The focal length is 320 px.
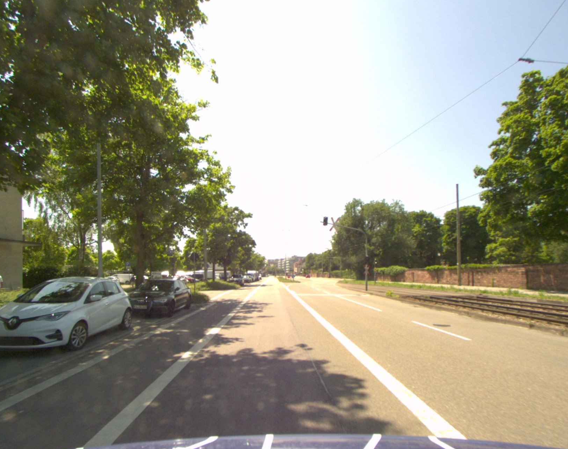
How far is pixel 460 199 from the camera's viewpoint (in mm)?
35159

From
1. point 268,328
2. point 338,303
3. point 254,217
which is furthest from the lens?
point 254,217

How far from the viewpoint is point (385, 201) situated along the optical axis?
70.6m

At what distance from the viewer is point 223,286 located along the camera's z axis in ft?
110

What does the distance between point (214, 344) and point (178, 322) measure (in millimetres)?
4429

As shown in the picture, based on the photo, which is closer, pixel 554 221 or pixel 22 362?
pixel 22 362

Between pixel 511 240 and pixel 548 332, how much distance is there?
285 ft

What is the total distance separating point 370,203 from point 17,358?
70.4 metres

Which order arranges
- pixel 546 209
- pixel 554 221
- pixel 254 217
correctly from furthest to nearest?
pixel 254 217 → pixel 554 221 → pixel 546 209

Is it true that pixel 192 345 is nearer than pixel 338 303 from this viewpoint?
Yes

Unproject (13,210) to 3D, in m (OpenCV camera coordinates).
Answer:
(-14.12, -0.72, 16.21)

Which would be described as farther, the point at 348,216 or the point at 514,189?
the point at 348,216

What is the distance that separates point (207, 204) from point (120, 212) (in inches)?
176

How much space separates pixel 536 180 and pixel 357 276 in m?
56.9

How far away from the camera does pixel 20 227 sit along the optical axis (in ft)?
54.0

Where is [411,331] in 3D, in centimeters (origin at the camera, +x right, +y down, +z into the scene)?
(385, 326, 943)

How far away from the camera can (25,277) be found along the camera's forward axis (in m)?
16.5

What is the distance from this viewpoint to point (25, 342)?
5513 mm

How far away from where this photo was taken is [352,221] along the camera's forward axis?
69.9 metres

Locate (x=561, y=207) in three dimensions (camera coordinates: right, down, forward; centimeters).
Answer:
(1553, -83, 1902)

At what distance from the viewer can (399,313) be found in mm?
14181

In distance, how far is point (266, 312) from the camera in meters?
13.3

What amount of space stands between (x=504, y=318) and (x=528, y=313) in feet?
11.9
